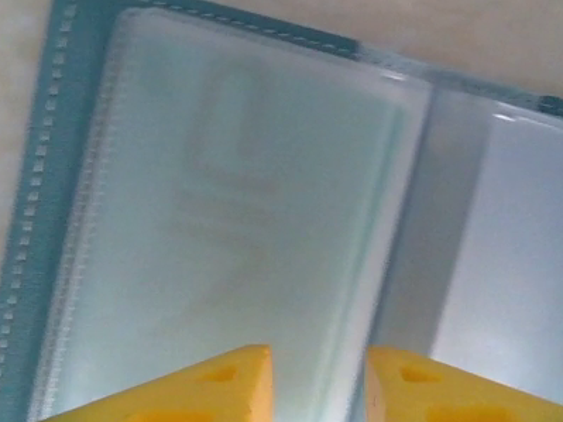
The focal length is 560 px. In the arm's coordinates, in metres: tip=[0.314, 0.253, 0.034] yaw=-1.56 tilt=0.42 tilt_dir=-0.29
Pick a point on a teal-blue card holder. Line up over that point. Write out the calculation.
Teal-blue card holder: at (23, 244)
Where the gripper would land: (303, 321)
Gap right in the image ≈ -0.056 m
Gap up in the image ≈ 0.019 m
Image right, in the arm's axes = (cos(yaw), sin(yaw)) = (cos(-1.56), sin(-1.56)) = (0.011, -1.000)
Image up, in the arm's axes = (-sin(yaw), cos(yaw)) = (1.000, 0.011)
Move = gap right × image right + gap up × image up = -0.056 × (0.011, -1.000) + 0.019 × (1.000, 0.011) = (0.018, 0.056) m
Target = tip + move = (0.314, 0.253) + (0.018, 0.056) = (0.332, 0.309) m
Distance to move = √(0.018² + 0.056²) = 0.059 m
Lined up before the move (within 0.02 m)? 0.059 ≥ 0.02, so no
